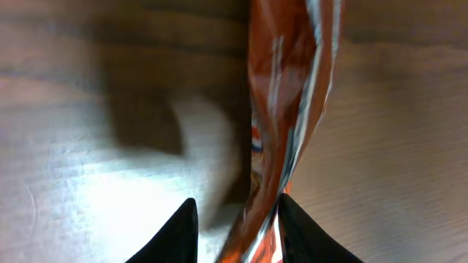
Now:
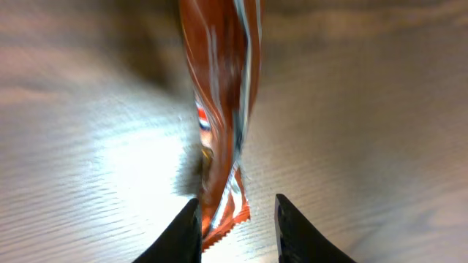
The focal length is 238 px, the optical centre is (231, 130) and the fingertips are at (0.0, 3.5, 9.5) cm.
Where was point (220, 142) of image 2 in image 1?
[270, 166]
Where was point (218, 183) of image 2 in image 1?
[259, 214]
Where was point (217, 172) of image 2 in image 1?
[261, 200]
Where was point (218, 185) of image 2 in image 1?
[258, 216]
